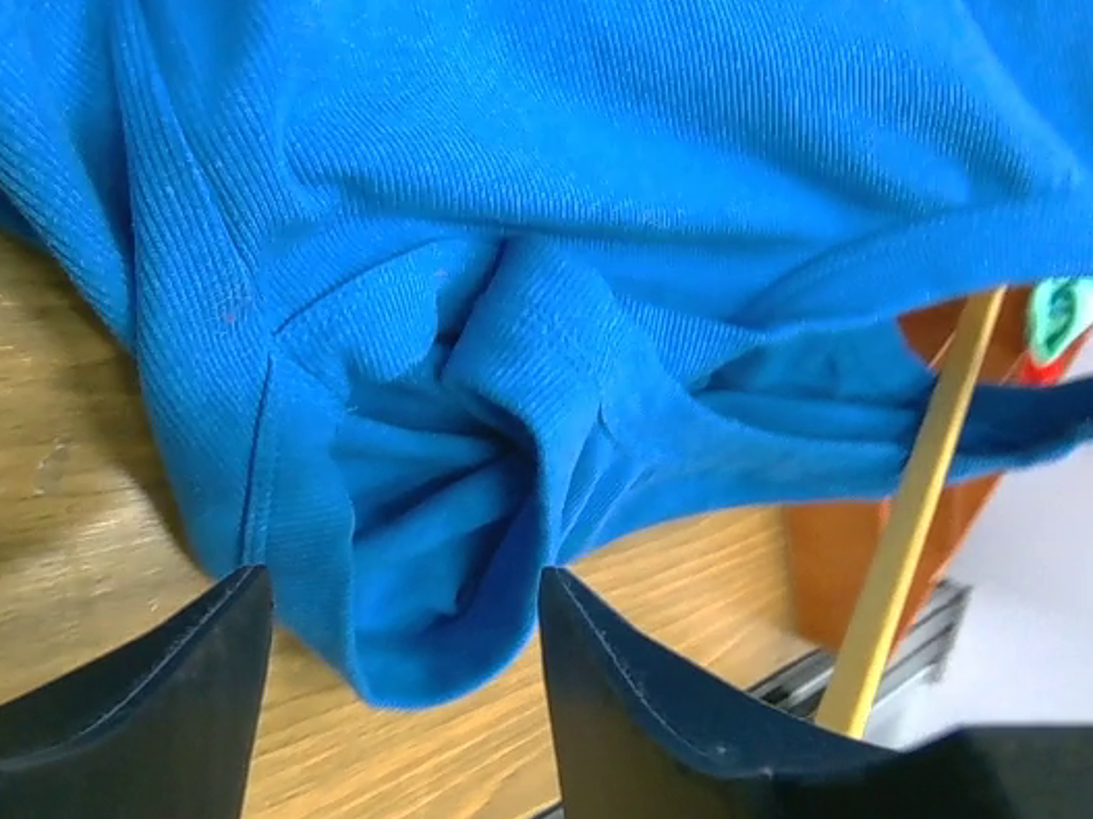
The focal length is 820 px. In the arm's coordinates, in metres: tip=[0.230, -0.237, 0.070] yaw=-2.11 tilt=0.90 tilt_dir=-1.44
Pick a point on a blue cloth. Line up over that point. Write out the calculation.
Blue cloth: at (486, 276)
Where the gripper would land: (307, 537)
Gap right in the picture ~ 0.064 m
Gap up in the picture ~ 0.047 m
Picture right, in the arm's axes = (cos(yaw), sin(yaw)) = (cos(-2.11), sin(-2.11)) = (-0.513, -0.858)
Picture up, in the arm's axes = (-sin(yaw), cos(yaw)) = (0.858, -0.513)
Move = gap right * picture right + gap up * picture up = 0.064 * (-0.513, -0.858) + 0.047 * (0.858, -0.513) = (0.007, -0.079) m
Target = tip + move = (0.230, -0.237) + (0.007, -0.079) = (0.237, -0.316) m
Distance to move = sqrt(0.007**2 + (-0.079)**2) = 0.079 m
Lined up before the move (within 0.02 m)? 0.079 >= 0.02, so no
